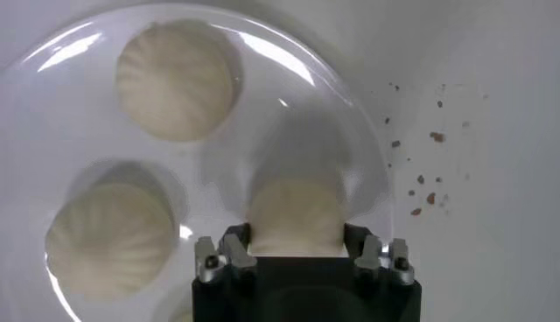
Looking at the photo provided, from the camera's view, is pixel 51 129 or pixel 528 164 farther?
pixel 528 164

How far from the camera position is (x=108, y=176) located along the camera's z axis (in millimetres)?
221

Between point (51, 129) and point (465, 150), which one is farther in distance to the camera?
point (465, 150)

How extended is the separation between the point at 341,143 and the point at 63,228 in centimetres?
21.0

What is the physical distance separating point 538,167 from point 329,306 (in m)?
0.275

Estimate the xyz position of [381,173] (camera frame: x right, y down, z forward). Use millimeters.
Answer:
(85, 10, 245)

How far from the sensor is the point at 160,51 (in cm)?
19.6

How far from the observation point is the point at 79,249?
0.184m

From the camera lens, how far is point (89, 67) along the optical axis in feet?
0.676

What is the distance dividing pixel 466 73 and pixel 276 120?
0.599ft

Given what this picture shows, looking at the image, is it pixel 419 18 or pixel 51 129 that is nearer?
pixel 51 129

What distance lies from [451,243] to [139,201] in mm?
271

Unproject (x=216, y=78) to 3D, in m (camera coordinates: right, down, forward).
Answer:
(-0.049, -0.061, 0.209)

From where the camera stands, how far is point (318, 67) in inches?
8.98

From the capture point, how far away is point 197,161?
230mm

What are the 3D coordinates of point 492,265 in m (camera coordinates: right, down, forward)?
(0.199, 0.098, 0.270)

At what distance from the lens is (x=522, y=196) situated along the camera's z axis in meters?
0.271

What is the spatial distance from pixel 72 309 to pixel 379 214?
10.14 inches

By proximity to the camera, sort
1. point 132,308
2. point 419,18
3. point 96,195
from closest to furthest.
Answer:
point 96,195 → point 132,308 → point 419,18

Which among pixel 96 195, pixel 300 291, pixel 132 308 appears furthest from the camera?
pixel 132 308

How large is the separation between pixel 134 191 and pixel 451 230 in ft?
0.907

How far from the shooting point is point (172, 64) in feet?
0.646

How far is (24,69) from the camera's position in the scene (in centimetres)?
19.6
